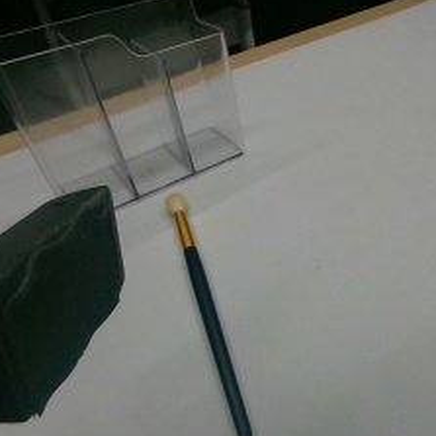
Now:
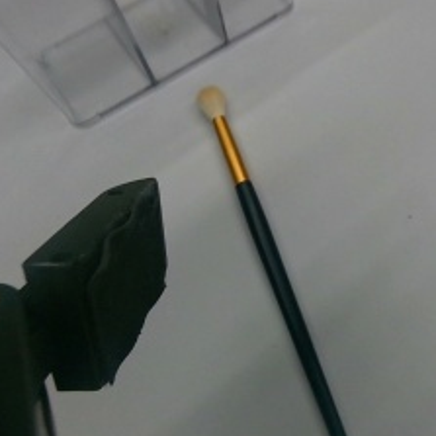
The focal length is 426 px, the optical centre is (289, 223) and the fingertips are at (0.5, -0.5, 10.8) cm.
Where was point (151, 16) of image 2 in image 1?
[144, 162]
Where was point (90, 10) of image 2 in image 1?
[104, 162]
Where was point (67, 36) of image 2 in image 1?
[83, 176]
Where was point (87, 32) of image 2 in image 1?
[97, 173]
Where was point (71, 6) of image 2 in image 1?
[93, 160]
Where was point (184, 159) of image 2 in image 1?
[150, 241]
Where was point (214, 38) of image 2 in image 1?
[185, 171]
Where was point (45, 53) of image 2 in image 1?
[66, 185]
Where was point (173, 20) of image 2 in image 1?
[158, 163]
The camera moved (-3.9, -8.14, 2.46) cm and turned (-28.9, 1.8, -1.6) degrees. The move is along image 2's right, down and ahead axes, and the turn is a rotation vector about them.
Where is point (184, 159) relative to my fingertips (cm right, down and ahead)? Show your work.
In image 1: (150, 241)
Lens distortion: small
With the camera's turn undone = (150, 241) rotated by (28.9, -1.8, 1.6) degrees = (120, 5)
Shift in y = 5 - 159 = -154 px
Pixels from centre = 5 - 223 = -218 px
Depth = (focal length * move down - pixels from centre * move ahead) / shift = (426 * (-8.14) - (-218) * 2.46) / (-154) = (-3467.64 - (-536.28)) / (-154) = -2931.36 / (-154) = 19.0 cm
Right of the camera = (x - centre x) * depth / focal length = (184 - 289) * 19.0 / 426 = -4.7 cm
Down from the camera = (y - centre y) * depth / focal length = (159 - 223) * 19.0 / 426 = -2.9 cm
From the fingertips = (right, down, depth) - fingertips = (-4.7, -2.9, 19.0) - (0.5, -0.5, 10.8) = (-5.2, -2.4, 8.2) cm
Between the fingers? no
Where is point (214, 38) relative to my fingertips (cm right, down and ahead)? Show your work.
In image 1: (185, 171)
Lens distortion: small
With the camera's turn undone = (185, 171) rotated by (28.9, -1.8, 1.6) degrees = (150, -91)
Shift in y = -91 - 38 = -129 px
Pixels from centre = -91 - 223 = -314 px
Depth = (focal length * move down - pixels from centre * move ahead) / shift = (426 * (-8.14) - (-314) * 2.46) / (-129) = (-3467.64 - (-772.44)) / (-129) = -2695.2 / (-129) = 20.9 cm
Right of the camera = (x - centre x) * depth / focal length = (214 - 289) * 20.9 / 426 = -3.7 cm
Down from the camera = (y - centre y) * depth / focal length = (38 - 223) * 20.9 / 426 = -9.1 cm
From the fingertips = (right, down, depth) - fingertips = (-3.7, -9.1, 20.9) - (0.5, -0.5, 10.8) = (-4.2, -8.6, 10.1) cm
Between the fingers? no
